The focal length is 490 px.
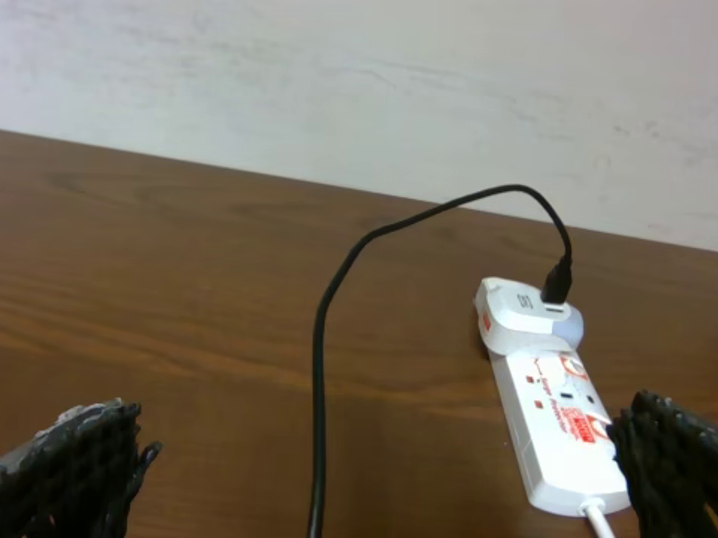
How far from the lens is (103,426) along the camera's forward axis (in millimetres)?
85

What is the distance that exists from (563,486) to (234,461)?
180 millimetres

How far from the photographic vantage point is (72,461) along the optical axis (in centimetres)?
7.6

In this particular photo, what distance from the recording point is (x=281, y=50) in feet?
1.77

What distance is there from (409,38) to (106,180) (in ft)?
1.21

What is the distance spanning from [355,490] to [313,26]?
0.47 meters

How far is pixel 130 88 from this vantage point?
57.2 centimetres

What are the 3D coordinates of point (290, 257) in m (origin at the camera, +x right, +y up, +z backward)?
(-0.063, 0.010, -0.453)

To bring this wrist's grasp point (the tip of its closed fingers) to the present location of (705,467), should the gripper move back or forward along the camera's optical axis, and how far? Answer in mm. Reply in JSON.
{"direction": "back", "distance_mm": 22}

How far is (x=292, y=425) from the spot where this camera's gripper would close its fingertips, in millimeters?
209

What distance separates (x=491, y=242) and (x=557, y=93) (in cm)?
19.0

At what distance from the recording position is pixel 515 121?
0.57 metres

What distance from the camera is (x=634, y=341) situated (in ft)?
1.42

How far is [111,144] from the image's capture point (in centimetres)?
61.0

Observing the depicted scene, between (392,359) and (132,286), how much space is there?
213 mm

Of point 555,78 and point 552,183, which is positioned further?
point 552,183

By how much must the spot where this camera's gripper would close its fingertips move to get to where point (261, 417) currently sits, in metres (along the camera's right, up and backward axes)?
(-0.060, -0.055, -0.198)

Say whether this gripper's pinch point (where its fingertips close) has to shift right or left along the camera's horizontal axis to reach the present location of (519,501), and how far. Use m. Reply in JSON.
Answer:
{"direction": "right", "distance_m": 0.089}

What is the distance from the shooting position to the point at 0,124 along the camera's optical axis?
602 mm

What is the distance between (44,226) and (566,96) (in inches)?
22.04

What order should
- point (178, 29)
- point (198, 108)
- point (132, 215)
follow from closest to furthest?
point (132, 215) < point (178, 29) < point (198, 108)

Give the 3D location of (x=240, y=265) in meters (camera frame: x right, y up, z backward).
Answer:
(-0.105, 0.003, -0.430)

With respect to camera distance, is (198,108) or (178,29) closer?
(178,29)

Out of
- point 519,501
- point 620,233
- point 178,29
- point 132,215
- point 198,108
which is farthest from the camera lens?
point 620,233

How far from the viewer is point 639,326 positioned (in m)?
0.46

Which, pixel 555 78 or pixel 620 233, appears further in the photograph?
pixel 620 233

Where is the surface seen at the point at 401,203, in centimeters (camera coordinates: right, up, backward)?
(5.2, 8.0, -59.3)
